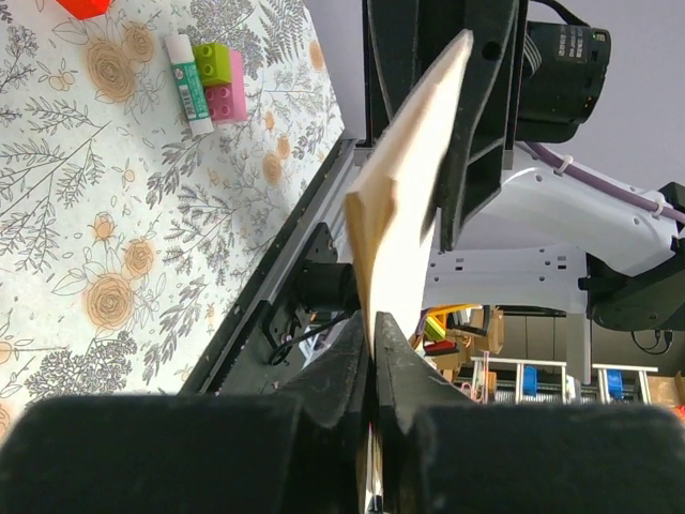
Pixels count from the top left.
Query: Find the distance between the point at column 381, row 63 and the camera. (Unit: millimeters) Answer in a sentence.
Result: The point at column 381, row 63 sits about 180 mm away.
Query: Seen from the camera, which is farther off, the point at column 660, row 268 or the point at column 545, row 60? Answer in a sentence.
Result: The farther one is the point at column 660, row 268.
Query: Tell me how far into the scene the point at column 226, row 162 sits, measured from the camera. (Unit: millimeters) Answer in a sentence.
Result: That's 480 mm.
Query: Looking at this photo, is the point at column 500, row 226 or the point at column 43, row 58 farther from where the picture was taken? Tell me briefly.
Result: Farther: the point at column 500, row 226
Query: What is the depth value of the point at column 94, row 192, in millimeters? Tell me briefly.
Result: 344 mm, roughly.
